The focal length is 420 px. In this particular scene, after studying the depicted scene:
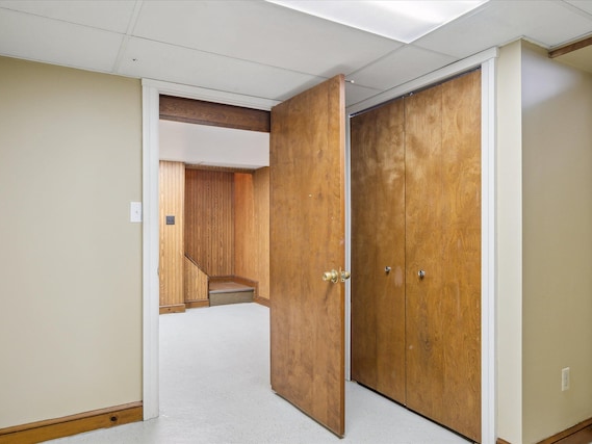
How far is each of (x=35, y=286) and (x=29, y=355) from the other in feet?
1.24

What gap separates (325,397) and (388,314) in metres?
0.71

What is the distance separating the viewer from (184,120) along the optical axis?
2832 mm

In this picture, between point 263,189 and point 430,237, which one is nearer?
point 430,237

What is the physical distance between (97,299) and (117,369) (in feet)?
1.45

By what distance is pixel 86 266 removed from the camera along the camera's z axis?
2.49 meters

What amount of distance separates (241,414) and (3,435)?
4.20 feet

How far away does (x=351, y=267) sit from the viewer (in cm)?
318

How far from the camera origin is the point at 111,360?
99.9 inches

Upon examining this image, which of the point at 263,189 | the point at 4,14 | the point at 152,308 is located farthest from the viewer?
the point at 263,189

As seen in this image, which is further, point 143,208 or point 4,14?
point 143,208

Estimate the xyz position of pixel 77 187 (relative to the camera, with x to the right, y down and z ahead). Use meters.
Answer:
(-1.27, -0.20, 2.47)

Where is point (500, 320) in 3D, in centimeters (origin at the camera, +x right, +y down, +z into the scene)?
(106, 51, 211)

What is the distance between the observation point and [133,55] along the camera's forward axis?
2228 millimetres

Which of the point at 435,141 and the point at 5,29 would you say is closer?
the point at 5,29

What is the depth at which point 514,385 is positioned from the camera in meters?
2.04

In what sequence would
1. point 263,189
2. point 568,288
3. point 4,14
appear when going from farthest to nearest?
point 263,189
point 568,288
point 4,14

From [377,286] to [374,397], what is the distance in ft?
2.52

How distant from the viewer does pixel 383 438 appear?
2337 millimetres

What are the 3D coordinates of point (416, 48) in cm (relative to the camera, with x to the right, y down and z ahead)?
(62, -90, 212)

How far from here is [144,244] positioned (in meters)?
2.61

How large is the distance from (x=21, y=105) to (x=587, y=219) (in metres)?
3.26

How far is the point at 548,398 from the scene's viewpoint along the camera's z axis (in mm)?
2133
